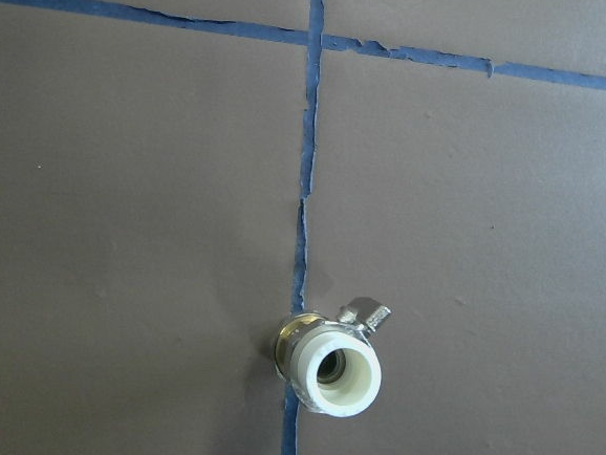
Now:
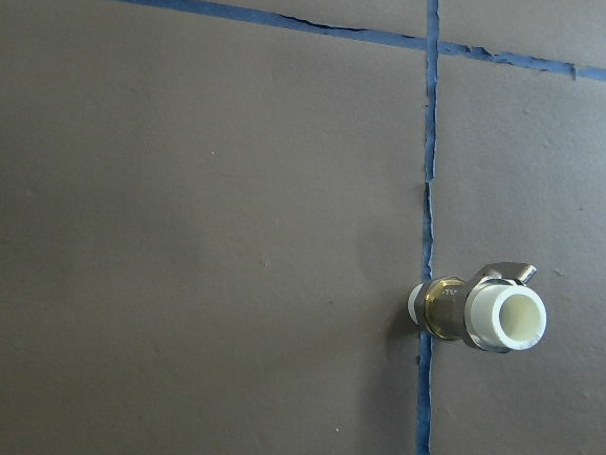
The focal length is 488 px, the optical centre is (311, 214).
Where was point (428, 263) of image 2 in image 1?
[299, 292]
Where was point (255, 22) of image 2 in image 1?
[98, 15]
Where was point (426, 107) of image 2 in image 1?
[304, 111]
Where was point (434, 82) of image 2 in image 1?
[315, 82]
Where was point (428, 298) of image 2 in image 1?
[280, 338]
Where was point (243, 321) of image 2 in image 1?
[70, 361]
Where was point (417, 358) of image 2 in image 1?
[282, 402]
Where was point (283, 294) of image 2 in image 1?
[120, 330]
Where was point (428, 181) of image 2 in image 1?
[303, 198]
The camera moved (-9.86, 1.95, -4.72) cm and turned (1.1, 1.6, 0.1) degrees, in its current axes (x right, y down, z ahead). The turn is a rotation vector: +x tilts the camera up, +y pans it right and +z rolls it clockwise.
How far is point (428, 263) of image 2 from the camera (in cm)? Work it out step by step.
In image 1: (299, 292)
Lens distortion: small
Corrected for the turn = (299, 292) rotated by (-1.1, -1.6, -0.1) degrees = (285, 302)
Parallax in x = 285 − 428 = -143 px
Pixels from centre = 285 − 311 = -26 px
Depth = (focal length × move right − pixels from centre × move ahead) / parallax = (488 × (-9.86) − (-26) × (-4.72)) / (-143) = (-4811.68 − 122.72) / (-143) = -4934.4 / (-143) = 34.5 cm
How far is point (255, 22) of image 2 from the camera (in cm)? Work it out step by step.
In image 1: (98, 15)
Lens distortion: small
Corrected for the turn = (98, 15) rotated by (-1.1, -1.6, -0.1) degrees = (83, 24)
Parallax in x = 83 − 255 = -172 px
Pixels from centre = 83 − 311 = -228 px
Depth = (focal length × move right − pixels from centre × move ahead) / parallax = (488 × (-9.86) − (-228) × (-4.72)) / (-172) = (-4811.68 − 1076.16) / (-172) = -5887.84 / (-172) = 34.2 cm
